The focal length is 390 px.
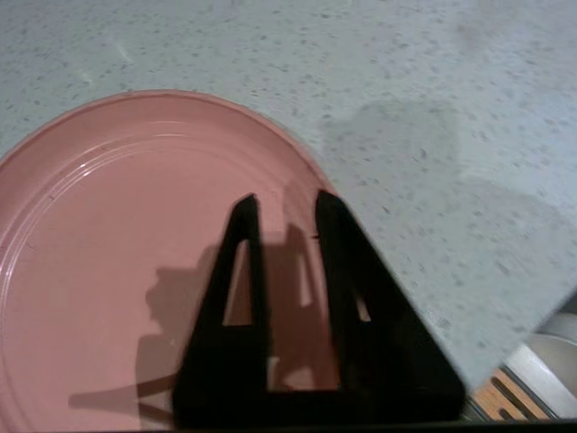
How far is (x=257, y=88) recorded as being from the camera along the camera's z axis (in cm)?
22.0

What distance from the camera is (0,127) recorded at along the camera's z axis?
0.767 ft

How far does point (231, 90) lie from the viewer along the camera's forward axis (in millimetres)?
224

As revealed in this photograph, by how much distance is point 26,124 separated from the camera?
0.23 m

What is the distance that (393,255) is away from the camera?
0.19 m

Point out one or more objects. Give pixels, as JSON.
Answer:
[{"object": "speckled countertop", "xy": [476, 90]}, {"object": "pink plate", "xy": [104, 259]}]
